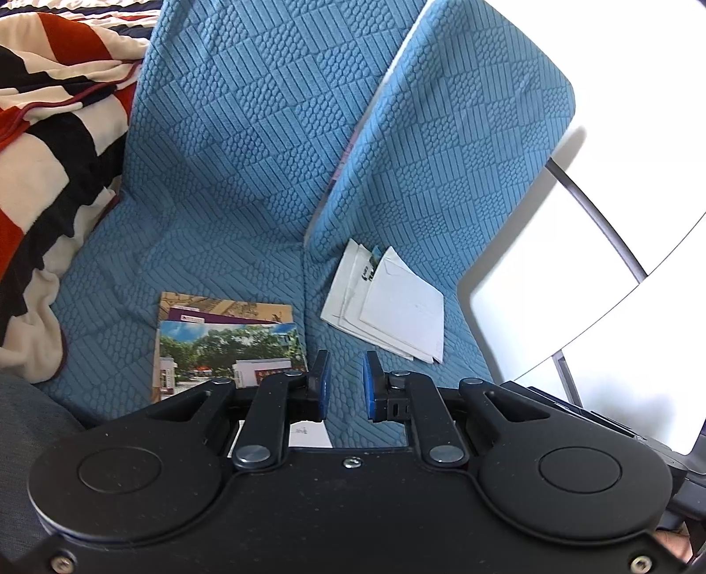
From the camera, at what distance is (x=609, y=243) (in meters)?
0.487

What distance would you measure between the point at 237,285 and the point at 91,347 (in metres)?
0.234

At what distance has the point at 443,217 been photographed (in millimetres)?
601

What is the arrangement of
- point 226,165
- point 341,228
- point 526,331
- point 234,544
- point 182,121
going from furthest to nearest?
point 526,331, point 341,228, point 226,165, point 182,121, point 234,544

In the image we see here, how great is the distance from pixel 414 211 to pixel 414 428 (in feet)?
1.771

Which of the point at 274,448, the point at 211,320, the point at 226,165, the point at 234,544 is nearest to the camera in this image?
the point at 234,544

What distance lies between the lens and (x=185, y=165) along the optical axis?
0.467 meters

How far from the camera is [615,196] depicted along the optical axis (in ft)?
1.562

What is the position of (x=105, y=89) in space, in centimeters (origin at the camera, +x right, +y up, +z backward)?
(-39.5, 30.2, -34.9)

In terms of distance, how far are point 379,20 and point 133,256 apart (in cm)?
48.8

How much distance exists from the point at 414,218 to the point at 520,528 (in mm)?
585

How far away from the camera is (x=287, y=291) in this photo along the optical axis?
0.511 m

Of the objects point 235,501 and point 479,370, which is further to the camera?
point 479,370

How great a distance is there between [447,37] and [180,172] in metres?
0.465

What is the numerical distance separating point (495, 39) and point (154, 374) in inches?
25.72

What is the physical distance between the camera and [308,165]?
0.501m

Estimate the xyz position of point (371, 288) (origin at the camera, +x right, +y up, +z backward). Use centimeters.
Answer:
(3.6, -1.8, -59.5)

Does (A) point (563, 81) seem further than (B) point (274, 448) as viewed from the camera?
Yes

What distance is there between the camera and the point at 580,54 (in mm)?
523

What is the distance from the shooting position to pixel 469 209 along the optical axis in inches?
23.38

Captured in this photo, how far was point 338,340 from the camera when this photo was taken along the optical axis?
495 millimetres

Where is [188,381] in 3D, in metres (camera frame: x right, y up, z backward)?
(-0.172, -0.108, -0.305)

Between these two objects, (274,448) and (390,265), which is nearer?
(274,448)
